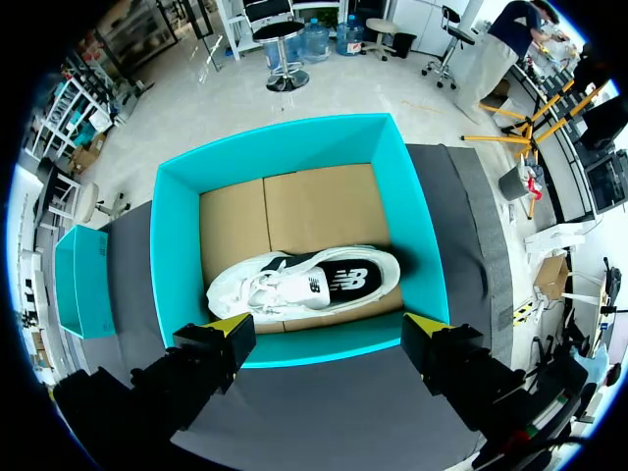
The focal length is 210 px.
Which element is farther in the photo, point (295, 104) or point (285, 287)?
point (295, 104)

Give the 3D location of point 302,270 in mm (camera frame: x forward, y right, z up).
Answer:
(253, -33, -36)

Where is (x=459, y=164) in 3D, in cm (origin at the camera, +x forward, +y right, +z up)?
(39.7, 31.1, 18.4)

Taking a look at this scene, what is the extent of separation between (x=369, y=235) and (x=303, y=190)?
14.3cm

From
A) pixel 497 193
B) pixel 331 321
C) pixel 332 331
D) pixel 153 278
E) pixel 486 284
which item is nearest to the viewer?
pixel 153 278

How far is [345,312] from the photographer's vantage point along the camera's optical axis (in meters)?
0.329

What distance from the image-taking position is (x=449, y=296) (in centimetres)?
34.5

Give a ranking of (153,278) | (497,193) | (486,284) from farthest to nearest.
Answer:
(497,193), (486,284), (153,278)

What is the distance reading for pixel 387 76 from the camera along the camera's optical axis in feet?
4.718

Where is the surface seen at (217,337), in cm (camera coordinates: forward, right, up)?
(6.9, -4.6, -3.9)

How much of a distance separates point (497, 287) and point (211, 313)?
24.07 inches

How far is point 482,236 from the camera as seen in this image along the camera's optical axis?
368mm

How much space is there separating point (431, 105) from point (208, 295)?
2022 millimetres

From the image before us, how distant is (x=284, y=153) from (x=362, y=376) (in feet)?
1.346

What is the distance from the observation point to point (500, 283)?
1.158 feet

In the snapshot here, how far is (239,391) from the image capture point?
0.302m

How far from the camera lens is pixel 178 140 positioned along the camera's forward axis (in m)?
1.268

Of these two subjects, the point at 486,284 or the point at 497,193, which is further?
the point at 497,193

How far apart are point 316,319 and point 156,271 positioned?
0.261m

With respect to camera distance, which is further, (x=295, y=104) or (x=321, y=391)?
(x=295, y=104)

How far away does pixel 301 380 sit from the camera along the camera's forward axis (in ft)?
1.025

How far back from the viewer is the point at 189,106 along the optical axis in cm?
134.5

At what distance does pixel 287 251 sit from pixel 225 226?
13.2 centimetres
